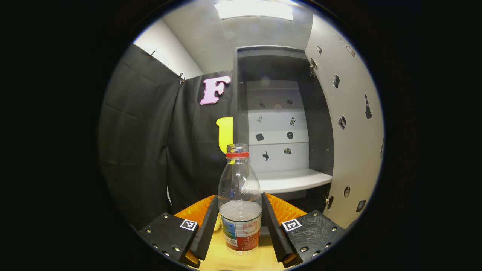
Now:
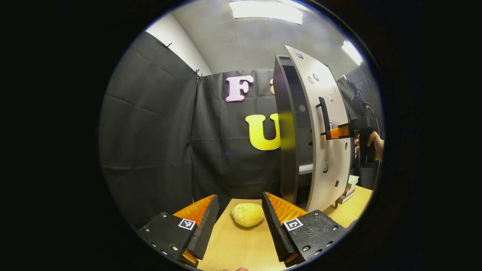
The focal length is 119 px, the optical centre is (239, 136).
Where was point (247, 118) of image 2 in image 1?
[217, 121]
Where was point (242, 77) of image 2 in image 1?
[219, 78]
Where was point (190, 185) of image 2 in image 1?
[166, 186]
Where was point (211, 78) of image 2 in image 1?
[191, 81]
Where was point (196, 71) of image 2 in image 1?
[180, 75]
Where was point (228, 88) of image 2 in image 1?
[203, 90]
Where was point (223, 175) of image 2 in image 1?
[194, 178]
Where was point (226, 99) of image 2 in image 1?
[201, 102]
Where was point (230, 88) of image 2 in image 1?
[206, 91]
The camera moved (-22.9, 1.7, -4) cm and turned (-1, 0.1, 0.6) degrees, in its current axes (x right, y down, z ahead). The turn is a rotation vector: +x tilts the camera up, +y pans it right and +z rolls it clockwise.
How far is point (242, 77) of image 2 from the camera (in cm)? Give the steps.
Match in image 1: (219, 78)
Lens distortion: too large to triangulate
Depth ≈ 103.1 cm
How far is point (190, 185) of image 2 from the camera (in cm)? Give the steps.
Match in image 1: (166, 186)
Lens distortion: too large to triangulate
Depth ≈ 88.1 cm
